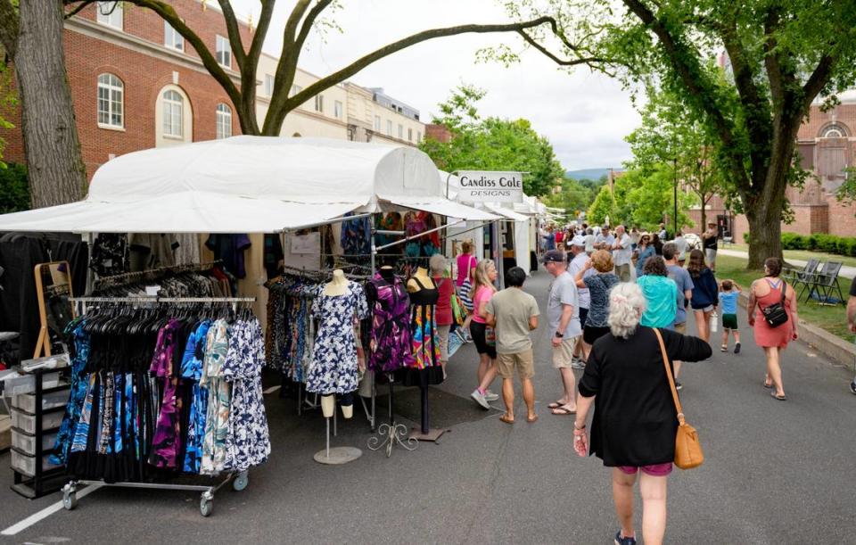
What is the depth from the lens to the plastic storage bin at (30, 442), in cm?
552.3
